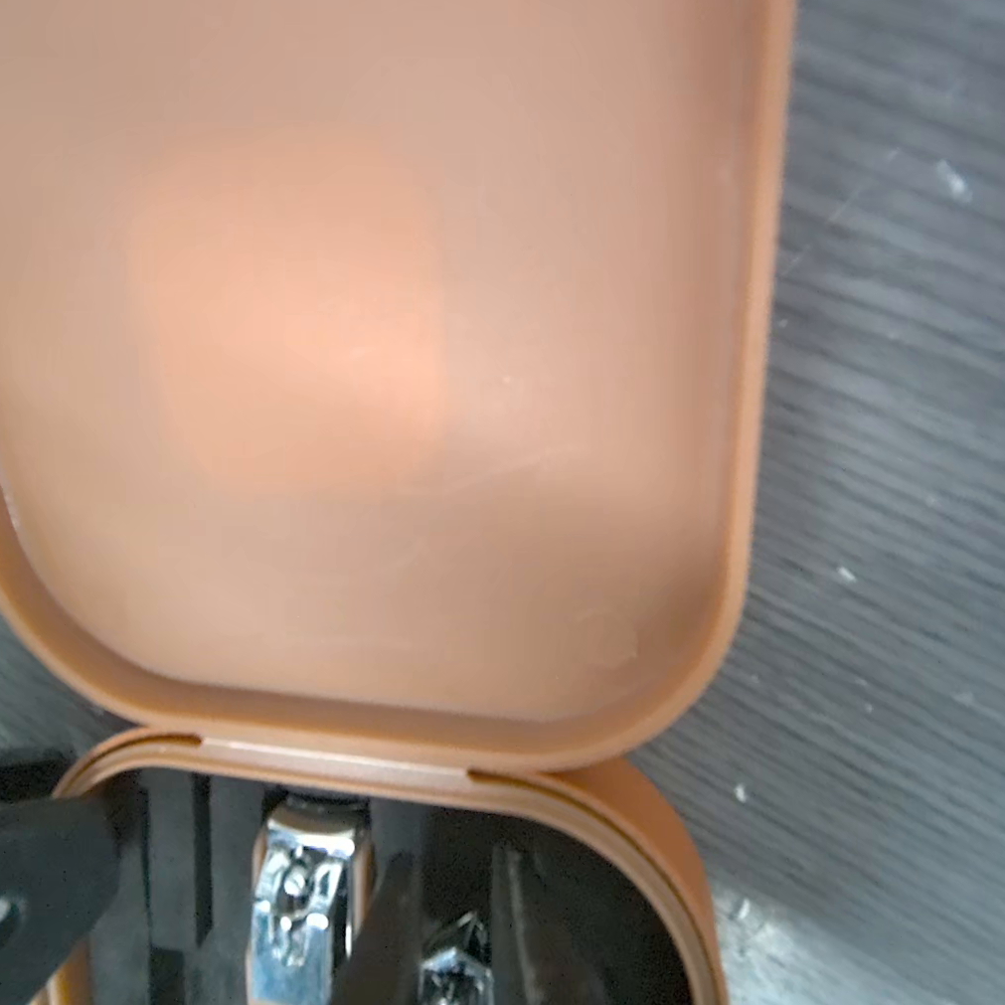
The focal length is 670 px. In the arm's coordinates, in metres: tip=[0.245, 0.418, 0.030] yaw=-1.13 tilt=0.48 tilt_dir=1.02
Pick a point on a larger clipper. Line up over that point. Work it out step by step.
Larger clipper: pixel (301, 901)
Where the gripper would land: (489, 880)
Gap right in the image ≈ -0.026 m
Gap up in the image ≈ -0.003 m
Image right, in the arm's axes = (cos(yaw), sin(yaw)) = (cos(-1.13), sin(-1.13)) = (0.427, -0.904)
Image up, in the arm's axes = (-sin(yaw), cos(yaw)) = (0.904, 0.427)
Move = gap right × image right + gap up × image up = -0.026 × (0.427, -0.904) + (-0.003) × (0.904, 0.427) = (-0.014, 0.022) m
Goal = tip + move = (0.245, 0.418) + (-0.014, 0.022) = (0.231, 0.440) m
Distance to move = √((-0.014)² + 0.022²) = 0.026 m
Lined up to begin with (within 0.02 m)? 0.026 ≥ 0.02, so no
